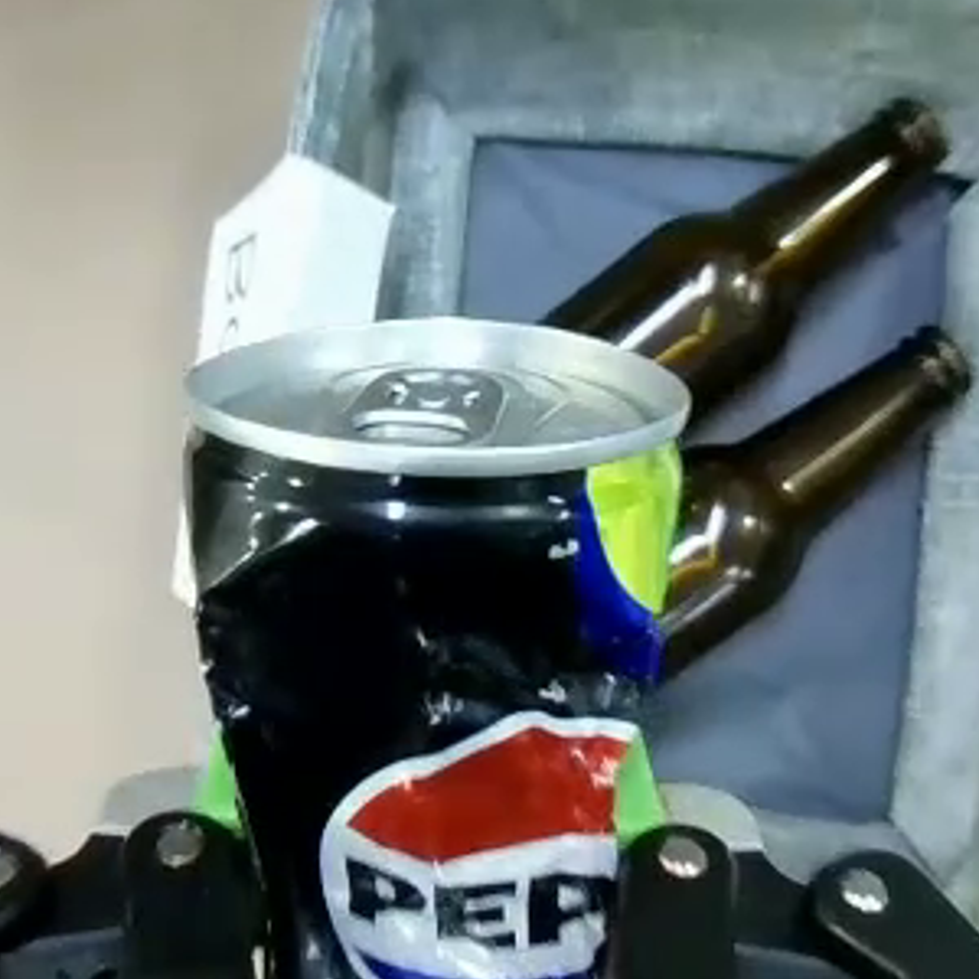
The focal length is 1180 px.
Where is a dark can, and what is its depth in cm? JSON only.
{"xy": [429, 500], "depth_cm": 10.1}
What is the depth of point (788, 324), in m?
0.333
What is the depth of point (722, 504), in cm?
31.9
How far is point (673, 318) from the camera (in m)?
0.325
